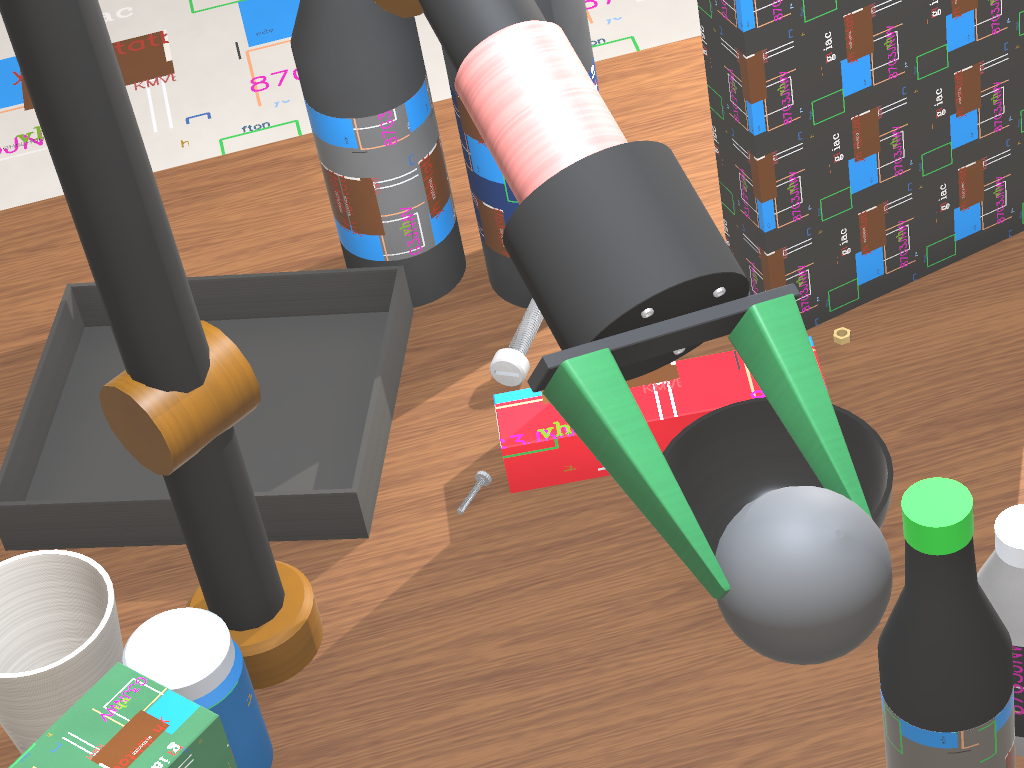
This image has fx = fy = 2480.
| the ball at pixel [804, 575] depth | 89 cm |
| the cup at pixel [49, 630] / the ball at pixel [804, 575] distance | 58 cm |
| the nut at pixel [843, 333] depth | 149 cm |
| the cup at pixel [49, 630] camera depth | 134 cm |
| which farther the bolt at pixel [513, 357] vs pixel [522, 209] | the bolt at pixel [513, 357] |
